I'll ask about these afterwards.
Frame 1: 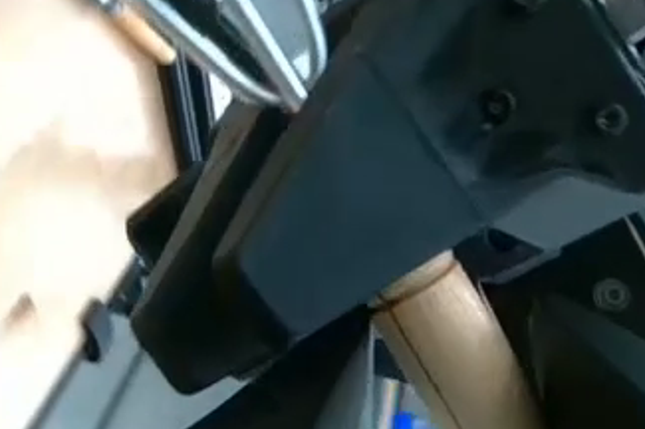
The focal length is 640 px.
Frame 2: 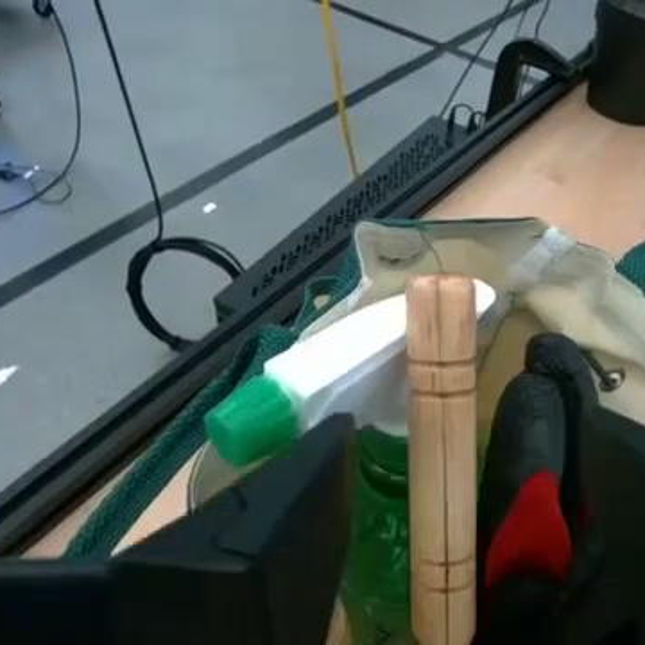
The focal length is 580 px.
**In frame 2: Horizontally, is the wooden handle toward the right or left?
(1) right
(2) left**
(1)

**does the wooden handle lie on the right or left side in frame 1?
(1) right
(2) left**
(1)

